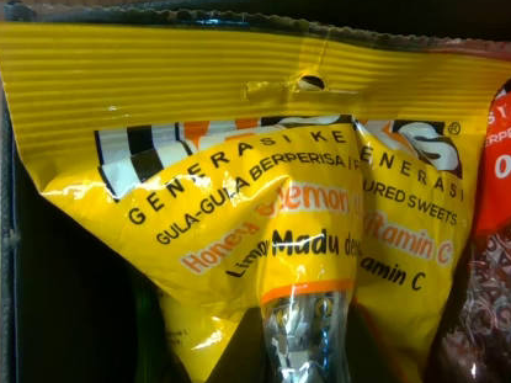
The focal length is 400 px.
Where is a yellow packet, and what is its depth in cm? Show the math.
Position in the image: (191, 145)
Endpoints: (36, 185), (464, 237)
Apparent span = sqrt((464 - 36)**2 + (237 - 185)**2) = 431 px
Actual span ~ 9.6 cm
Distance from the camera = focal length * actual span / apparent span = 400 * 9.6 / 431 = 8.9 cm
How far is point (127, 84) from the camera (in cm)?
7.6
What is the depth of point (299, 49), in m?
0.079
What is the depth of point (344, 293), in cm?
7.5
